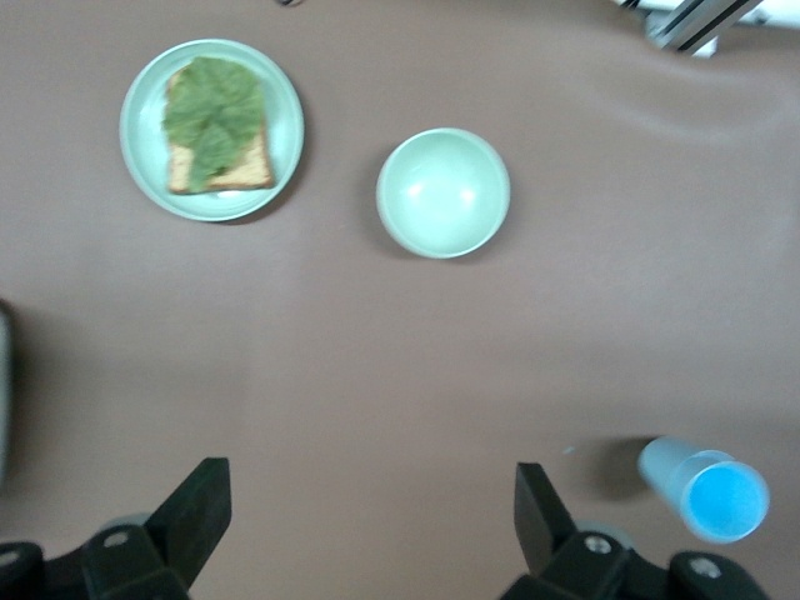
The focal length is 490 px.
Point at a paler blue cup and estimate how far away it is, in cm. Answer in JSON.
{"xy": [718, 494], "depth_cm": 50.6}
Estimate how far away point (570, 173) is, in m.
0.56
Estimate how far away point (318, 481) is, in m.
0.58
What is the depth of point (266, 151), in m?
0.55
